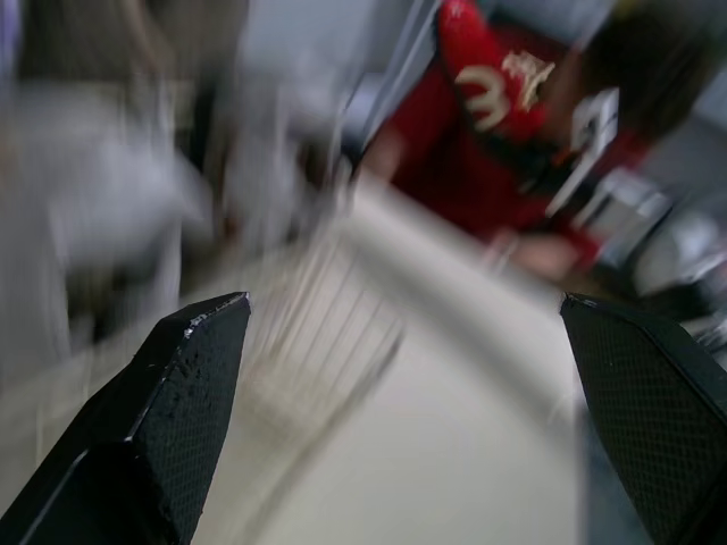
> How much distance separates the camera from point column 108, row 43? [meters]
~0.147 m
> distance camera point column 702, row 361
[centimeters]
~6.6 cm
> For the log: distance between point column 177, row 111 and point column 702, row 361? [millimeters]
~184 mm
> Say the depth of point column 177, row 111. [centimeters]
~17.7 cm
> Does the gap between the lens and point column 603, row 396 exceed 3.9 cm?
yes
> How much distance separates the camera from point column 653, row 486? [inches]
~2.7 in
